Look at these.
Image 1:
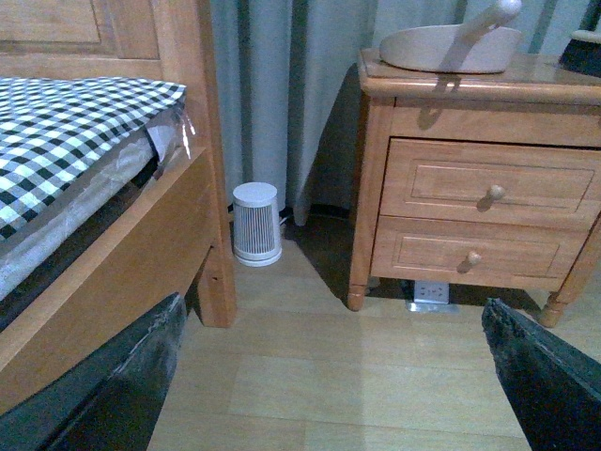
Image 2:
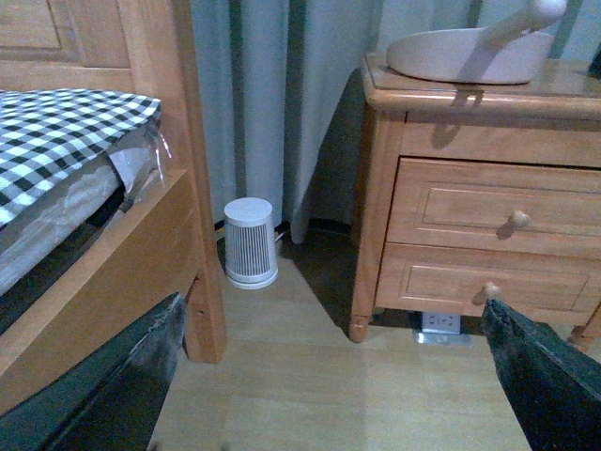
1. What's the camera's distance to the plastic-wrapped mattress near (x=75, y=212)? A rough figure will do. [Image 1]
31 centimetres
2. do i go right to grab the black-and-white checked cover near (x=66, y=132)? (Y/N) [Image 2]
N
